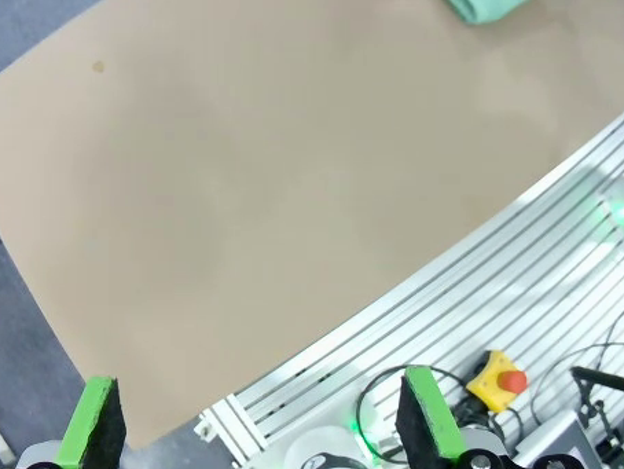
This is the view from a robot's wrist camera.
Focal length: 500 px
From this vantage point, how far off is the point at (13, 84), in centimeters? 64.4 cm
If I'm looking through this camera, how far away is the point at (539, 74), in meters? 0.717 m
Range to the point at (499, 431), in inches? 31.3 in
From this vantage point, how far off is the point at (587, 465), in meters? 0.767 m
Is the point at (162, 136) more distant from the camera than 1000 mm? nope
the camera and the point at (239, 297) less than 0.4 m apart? nope
